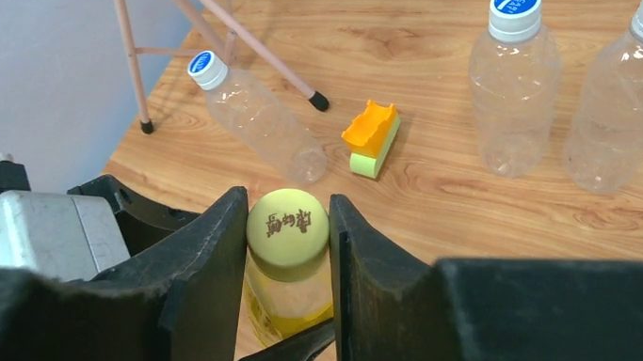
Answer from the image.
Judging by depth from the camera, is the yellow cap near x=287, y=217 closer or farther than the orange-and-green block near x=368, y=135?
closer
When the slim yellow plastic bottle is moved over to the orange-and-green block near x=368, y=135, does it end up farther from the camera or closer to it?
farther
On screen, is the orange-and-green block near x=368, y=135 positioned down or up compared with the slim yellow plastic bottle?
up
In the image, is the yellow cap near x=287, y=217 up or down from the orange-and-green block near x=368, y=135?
down
